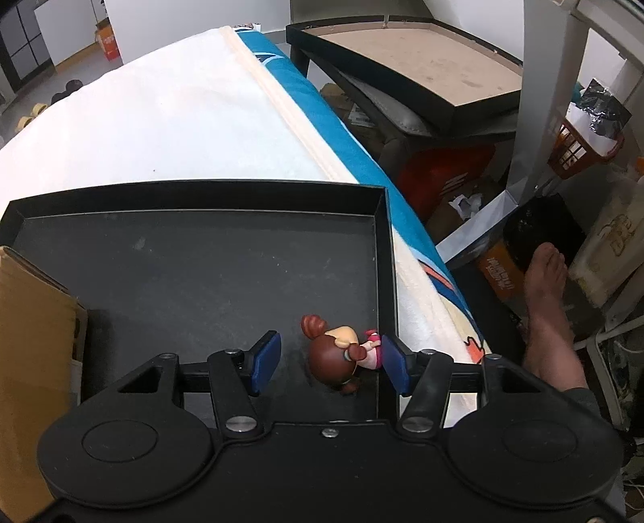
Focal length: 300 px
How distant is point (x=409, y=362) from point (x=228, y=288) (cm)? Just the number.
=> 13.4
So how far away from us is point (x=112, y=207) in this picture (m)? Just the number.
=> 0.205
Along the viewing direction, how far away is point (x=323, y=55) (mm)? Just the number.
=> 360
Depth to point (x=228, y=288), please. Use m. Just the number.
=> 0.191
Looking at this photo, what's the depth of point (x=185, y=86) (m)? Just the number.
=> 0.296
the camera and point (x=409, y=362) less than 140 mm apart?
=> Yes.
